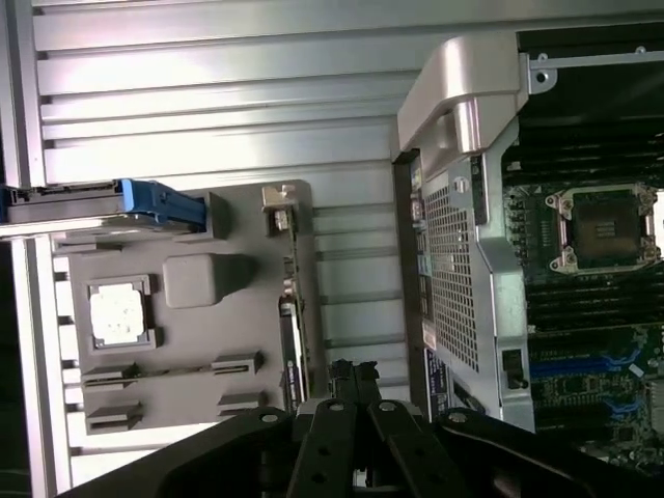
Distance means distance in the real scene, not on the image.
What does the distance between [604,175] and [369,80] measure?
0.23 m

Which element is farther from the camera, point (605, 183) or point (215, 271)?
point (605, 183)

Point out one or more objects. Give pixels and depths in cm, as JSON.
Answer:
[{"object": "card", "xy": [294, 312], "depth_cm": 29.0}]

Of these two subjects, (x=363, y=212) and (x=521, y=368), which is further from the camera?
(x=363, y=212)

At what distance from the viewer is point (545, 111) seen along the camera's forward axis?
1.055 ft

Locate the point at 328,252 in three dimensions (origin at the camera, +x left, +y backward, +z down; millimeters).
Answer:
(2, -373, -1)

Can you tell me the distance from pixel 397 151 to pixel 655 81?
6.72 inches

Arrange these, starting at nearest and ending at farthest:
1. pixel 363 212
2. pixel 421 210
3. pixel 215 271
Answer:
1. pixel 215 271
2. pixel 421 210
3. pixel 363 212

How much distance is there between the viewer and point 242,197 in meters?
0.37

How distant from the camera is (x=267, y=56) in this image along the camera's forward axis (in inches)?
14.57

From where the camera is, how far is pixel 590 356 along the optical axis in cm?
35.7

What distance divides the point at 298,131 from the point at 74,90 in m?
0.21

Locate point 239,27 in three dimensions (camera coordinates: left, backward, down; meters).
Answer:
(0.084, -0.369, -0.207)

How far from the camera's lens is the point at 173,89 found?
0.37m

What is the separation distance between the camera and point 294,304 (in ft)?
0.96

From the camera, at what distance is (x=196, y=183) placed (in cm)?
37.1

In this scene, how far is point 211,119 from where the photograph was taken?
0.37 m

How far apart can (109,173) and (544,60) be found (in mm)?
353
